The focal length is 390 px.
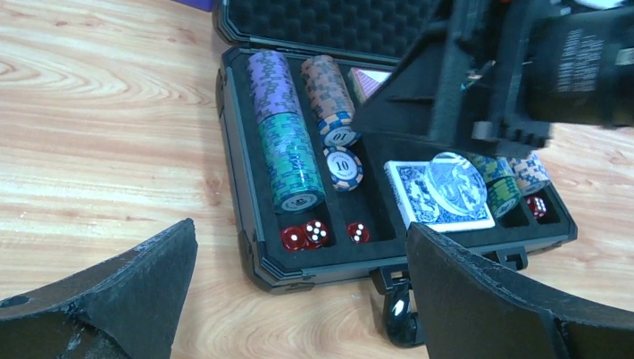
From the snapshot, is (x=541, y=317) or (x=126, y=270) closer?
(x=541, y=317)

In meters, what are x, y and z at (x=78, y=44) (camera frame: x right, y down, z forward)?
(-0.213, -0.121, 0.336)

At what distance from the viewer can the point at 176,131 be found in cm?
32.9

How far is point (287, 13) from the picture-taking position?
14.59 inches

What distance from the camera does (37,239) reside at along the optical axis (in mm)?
245

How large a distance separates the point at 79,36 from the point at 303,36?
205 millimetres

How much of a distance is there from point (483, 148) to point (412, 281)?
124mm

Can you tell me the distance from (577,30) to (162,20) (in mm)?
360

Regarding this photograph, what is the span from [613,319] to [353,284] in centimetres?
26.3

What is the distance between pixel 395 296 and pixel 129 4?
37.4 centimetres

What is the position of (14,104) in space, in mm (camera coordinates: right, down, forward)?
(-231, -57, 286)

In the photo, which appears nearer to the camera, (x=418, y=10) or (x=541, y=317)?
(x=541, y=317)

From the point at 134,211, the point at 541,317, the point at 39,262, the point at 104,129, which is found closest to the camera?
the point at 541,317

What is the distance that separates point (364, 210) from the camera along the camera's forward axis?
1.047 feet

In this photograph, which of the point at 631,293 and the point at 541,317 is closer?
the point at 541,317

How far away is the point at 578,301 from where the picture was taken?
80 mm

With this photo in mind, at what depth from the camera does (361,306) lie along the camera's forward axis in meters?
0.31

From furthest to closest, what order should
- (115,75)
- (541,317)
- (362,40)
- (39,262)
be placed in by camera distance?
(362,40) > (115,75) > (39,262) > (541,317)

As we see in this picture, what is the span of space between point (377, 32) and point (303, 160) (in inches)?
8.33

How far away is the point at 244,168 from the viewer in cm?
27.8

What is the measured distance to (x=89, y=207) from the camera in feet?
0.88

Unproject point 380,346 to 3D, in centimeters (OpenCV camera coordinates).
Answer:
(5.0, 13.1, 30.0)

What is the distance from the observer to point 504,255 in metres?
0.34
